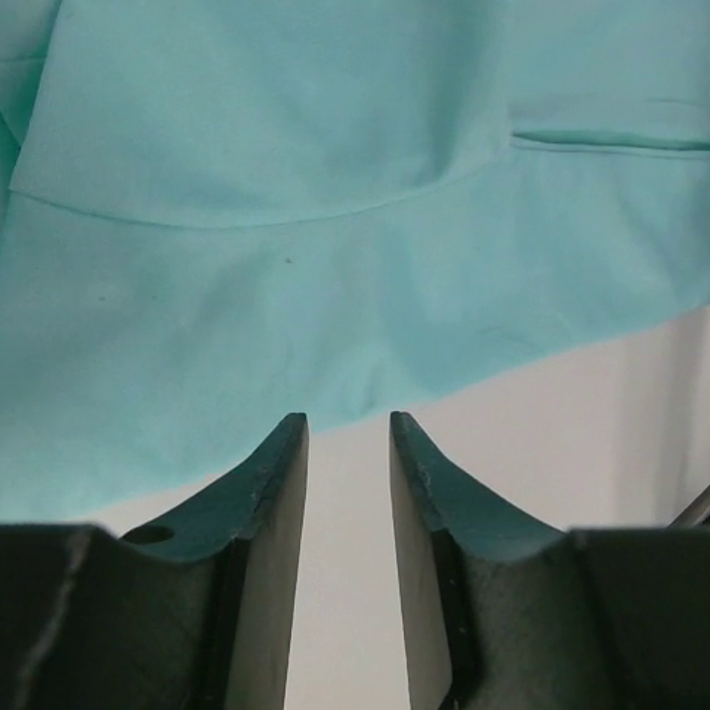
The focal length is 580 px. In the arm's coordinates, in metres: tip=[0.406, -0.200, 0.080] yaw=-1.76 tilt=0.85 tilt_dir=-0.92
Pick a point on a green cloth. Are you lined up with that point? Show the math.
Green cloth: at (318, 222)
Spot straight below the gripper: (225, 358)
Gap right in the picture ≈ 0.038 m
Gap up in the picture ≈ 0.045 m
Picture right, in the arm's axes = (cos(yaw), sin(yaw)) = (cos(-1.76), sin(-1.76)) = (-0.188, -0.982)
Picture up, in the arm's axes = (-sin(yaw), cos(yaw)) = (0.982, -0.188)
Move = gap right × picture right + gap up × picture up = 0.038 × (-0.188, -0.982) + 0.045 × (0.982, -0.188) = (0.037, -0.046) m
New position = tip + move = (0.406, -0.200) + (0.037, -0.046) = (0.443, -0.246) m
Length of the move = √(0.037² + (-0.046)²) = 0.059 m
Lined up (within 0.02 m)? 0.059 ≥ 0.02, so no
